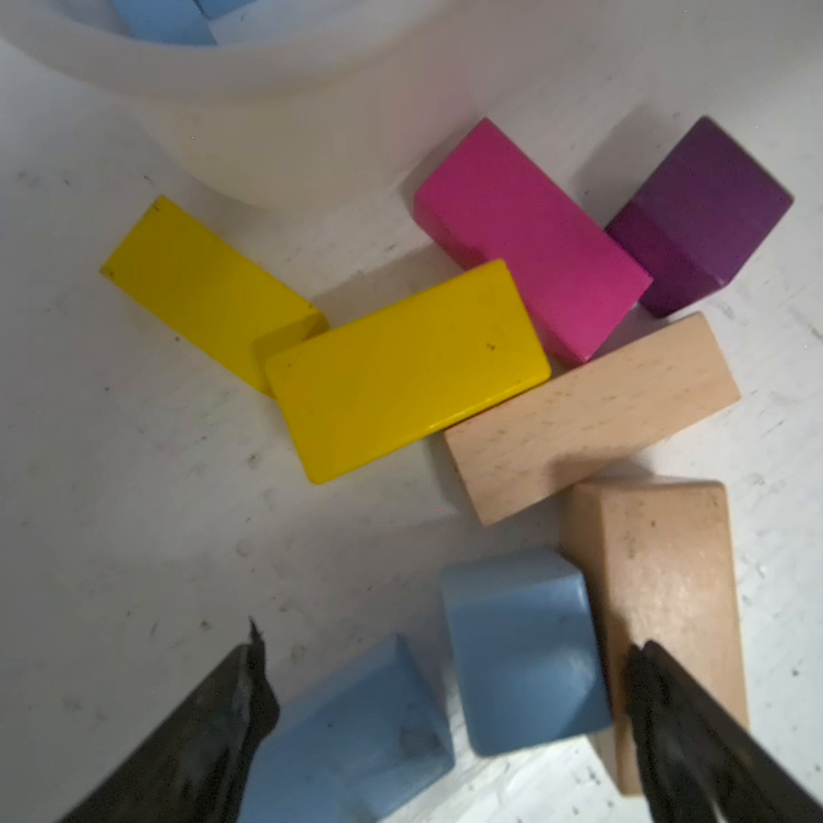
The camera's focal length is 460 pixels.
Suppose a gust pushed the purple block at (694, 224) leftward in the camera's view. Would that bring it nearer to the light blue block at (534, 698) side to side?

Yes.

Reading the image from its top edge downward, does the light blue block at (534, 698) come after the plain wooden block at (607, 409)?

Yes.

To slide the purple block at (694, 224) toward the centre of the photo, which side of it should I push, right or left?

Right.

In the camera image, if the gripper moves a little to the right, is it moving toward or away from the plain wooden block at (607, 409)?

Toward.

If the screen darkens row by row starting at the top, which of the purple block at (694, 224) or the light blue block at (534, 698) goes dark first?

The purple block.

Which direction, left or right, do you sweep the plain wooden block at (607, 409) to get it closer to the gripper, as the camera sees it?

Left.

